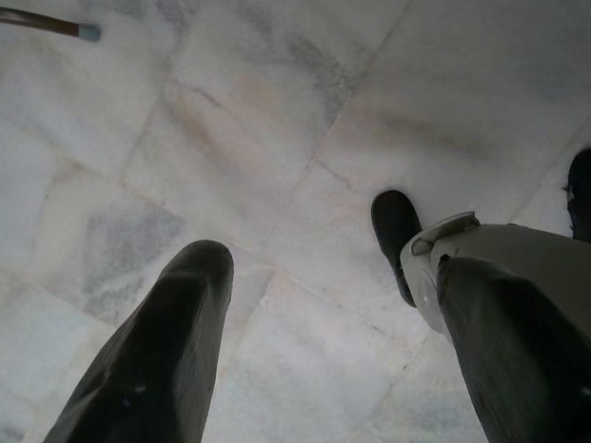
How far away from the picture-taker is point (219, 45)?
24.88 inches

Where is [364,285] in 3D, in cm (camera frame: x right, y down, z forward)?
(11.6, 10.7, 64.9)

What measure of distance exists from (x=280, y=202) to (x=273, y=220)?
0.03 metres

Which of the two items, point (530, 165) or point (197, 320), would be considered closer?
point (197, 320)

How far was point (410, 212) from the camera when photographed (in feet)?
1.99

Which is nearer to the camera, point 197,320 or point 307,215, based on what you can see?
point 197,320

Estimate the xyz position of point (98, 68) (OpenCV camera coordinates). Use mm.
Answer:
(-334, -259, 662)

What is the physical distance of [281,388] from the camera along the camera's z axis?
2.265ft

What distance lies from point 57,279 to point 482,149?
2.547 ft

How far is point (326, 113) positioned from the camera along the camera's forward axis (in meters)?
0.62

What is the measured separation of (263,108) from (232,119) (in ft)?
0.18

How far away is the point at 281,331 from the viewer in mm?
678

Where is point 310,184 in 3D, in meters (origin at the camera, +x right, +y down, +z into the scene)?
(0.025, -0.060, 0.640)

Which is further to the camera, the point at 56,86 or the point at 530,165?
the point at 56,86

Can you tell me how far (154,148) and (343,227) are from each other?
0.35m

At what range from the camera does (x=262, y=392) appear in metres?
0.70

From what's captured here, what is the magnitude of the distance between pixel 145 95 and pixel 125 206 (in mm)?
195

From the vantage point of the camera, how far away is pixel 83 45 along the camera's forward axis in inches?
26.00

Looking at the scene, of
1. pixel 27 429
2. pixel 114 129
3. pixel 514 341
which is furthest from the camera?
pixel 27 429

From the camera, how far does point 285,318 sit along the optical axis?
0.67 metres

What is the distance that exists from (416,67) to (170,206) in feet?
1.51

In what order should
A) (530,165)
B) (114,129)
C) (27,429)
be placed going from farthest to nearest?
1. (27,429)
2. (114,129)
3. (530,165)

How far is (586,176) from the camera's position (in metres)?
0.57
